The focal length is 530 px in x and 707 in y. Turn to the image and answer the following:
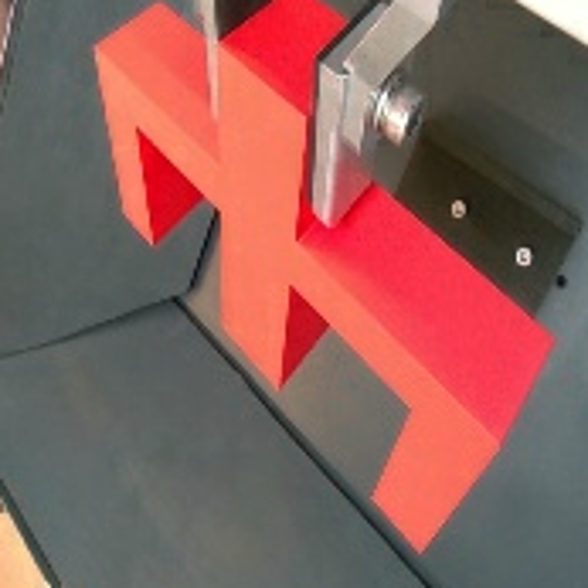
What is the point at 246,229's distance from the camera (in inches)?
6.30

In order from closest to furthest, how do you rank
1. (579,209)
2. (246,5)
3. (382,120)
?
1. (382,120)
2. (246,5)
3. (579,209)

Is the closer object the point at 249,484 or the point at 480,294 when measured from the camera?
the point at 480,294

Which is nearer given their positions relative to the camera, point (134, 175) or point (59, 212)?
point (134, 175)

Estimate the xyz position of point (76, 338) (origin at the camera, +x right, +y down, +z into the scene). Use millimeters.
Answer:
(-218, 33, 520)

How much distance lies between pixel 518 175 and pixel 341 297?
0.935 ft

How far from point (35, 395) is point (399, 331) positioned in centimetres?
45.6

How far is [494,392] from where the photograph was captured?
131 mm

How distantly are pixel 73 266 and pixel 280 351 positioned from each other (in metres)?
0.38

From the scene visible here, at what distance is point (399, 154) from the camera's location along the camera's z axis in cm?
41.8

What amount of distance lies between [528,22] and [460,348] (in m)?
0.30

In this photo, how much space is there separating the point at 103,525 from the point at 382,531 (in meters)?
0.23

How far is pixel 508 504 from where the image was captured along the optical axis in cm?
39.9

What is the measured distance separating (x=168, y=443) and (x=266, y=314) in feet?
1.08

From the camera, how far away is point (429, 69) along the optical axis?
0.40 meters

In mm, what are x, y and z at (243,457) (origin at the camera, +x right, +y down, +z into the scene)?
(-45, 107, 469)

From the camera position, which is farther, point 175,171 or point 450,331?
point 175,171

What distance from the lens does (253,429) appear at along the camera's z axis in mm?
480

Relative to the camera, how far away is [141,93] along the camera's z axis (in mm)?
167

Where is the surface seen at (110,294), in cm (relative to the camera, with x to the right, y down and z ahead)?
(-18.0, 0.0, 50.9)

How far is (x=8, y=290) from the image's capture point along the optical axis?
0.49m

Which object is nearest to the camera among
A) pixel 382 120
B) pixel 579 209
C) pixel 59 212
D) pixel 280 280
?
pixel 382 120

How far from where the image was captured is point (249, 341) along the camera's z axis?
195 millimetres
